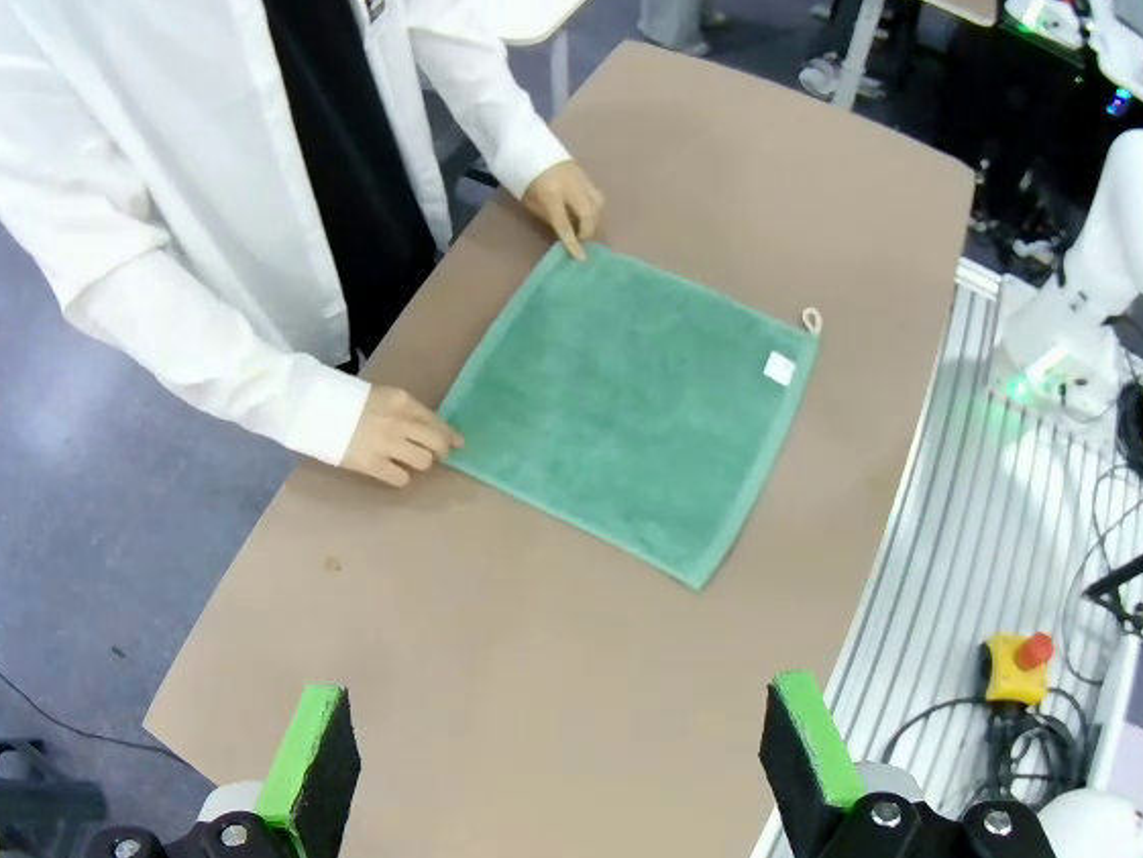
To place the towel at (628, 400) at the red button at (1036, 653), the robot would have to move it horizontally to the right in the image.
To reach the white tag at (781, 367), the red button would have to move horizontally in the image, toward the left.
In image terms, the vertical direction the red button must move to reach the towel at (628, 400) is up.
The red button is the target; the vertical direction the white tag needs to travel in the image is down.
